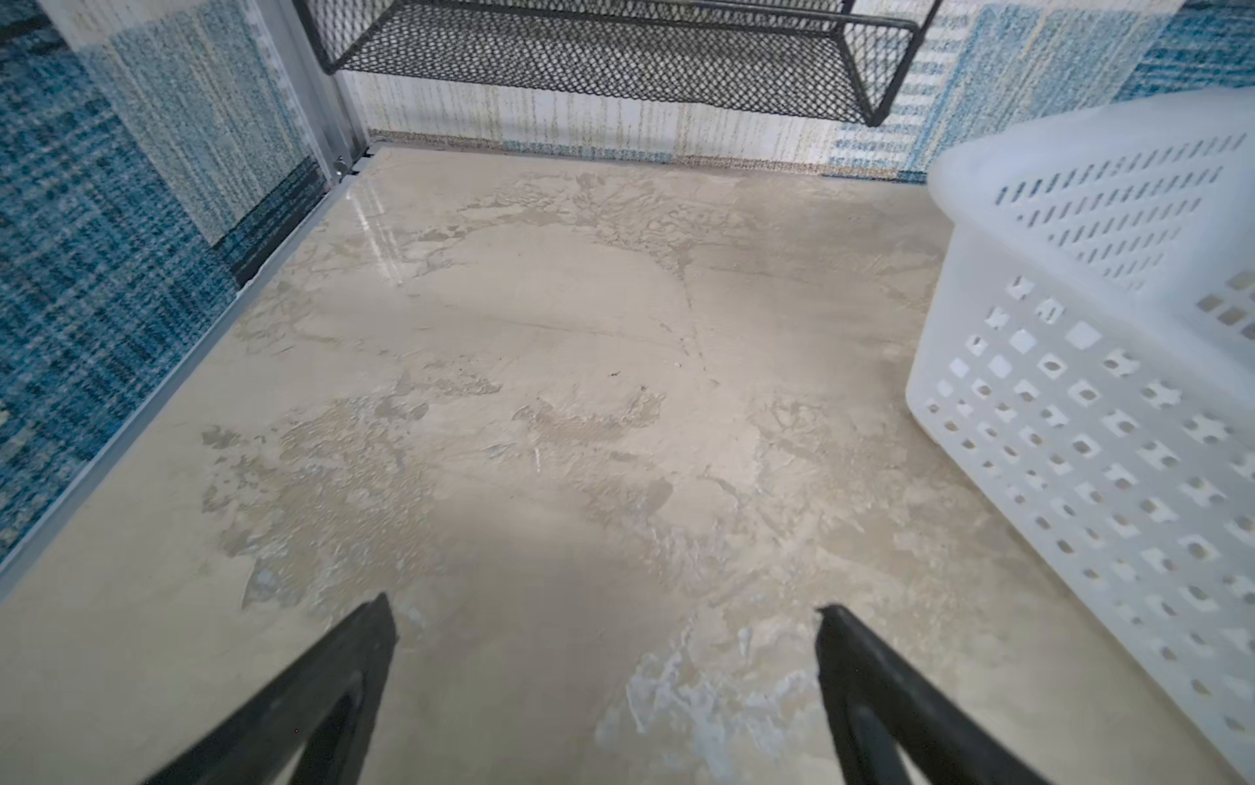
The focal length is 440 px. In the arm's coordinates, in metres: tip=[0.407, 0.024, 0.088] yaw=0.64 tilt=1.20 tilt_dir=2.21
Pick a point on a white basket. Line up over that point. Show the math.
White basket: at (1082, 385)
Going straight down, the gripper lands at: (595, 694)
Offset right in the image ~ 0.151 m
Offset up in the image ~ 0.064 m
Image right, in the arm's axes = (cos(yaw), sin(yaw)) = (cos(0.64), sin(0.64)) = (0.802, 0.597)
Image up, in the arm's axes = (-sin(yaw), cos(yaw)) = (-0.597, 0.802)
Move = offset right * image right + offset up * image up = 0.151 * (0.802, 0.597) + 0.064 * (-0.597, 0.802) = (0.083, 0.141) m
Goal = tip + move = (0.407, 0.024) + (0.083, 0.141) = (0.490, 0.165) m
Length of the move = sqrt(0.083**2 + 0.141**2) = 0.164 m
Already lined up (within 0.02 m)? 0.164 >= 0.02, so no
